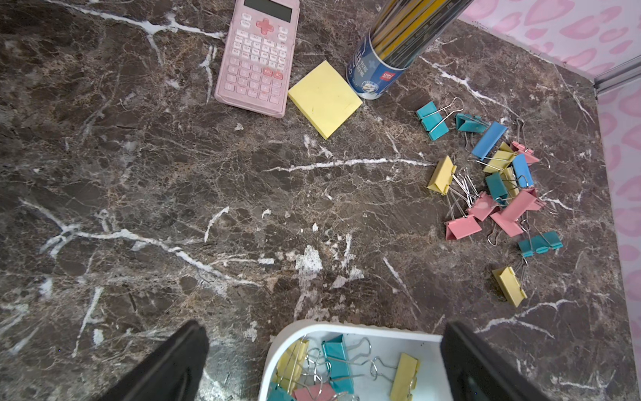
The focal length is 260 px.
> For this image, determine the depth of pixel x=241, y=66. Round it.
About 30 cm.
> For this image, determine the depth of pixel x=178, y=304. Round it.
About 26 cm.
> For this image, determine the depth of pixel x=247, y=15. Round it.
About 31 cm.
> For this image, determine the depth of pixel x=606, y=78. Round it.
About 59 cm.
